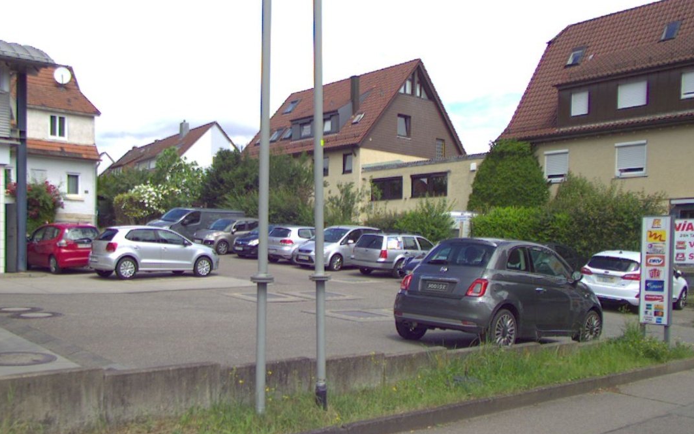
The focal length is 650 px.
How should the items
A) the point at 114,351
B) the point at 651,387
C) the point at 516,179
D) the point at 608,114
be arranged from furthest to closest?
the point at 516,179 → the point at 608,114 → the point at 651,387 → the point at 114,351

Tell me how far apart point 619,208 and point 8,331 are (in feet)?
60.9

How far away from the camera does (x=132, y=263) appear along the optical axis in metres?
17.0

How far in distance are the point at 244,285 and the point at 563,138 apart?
71.2 ft

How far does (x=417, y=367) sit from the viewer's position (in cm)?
671

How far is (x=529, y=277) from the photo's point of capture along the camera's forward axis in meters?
8.99

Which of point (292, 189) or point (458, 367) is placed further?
point (292, 189)

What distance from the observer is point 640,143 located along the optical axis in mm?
30561

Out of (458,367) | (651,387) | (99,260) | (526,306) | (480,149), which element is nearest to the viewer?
(458,367)

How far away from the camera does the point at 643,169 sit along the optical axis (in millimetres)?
30397

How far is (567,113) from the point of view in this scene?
32629 millimetres

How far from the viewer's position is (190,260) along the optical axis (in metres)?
18.3

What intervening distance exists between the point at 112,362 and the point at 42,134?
32.0 metres

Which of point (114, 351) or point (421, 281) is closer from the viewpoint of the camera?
point (114, 351)

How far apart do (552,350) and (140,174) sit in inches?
1401

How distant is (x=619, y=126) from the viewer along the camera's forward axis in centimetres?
3083

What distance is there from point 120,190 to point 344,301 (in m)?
26.9

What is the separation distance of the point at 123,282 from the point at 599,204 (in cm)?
1470

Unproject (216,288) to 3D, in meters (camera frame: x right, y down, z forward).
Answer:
(-3.07, 1.62, 14.89)

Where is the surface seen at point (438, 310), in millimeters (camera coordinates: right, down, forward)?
(1162, 1188, 8642)

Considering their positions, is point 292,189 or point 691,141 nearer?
point 691,141

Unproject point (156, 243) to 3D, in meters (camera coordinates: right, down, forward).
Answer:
(-5.33, 0.69, 17.53)

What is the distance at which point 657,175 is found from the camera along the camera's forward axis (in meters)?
29.9
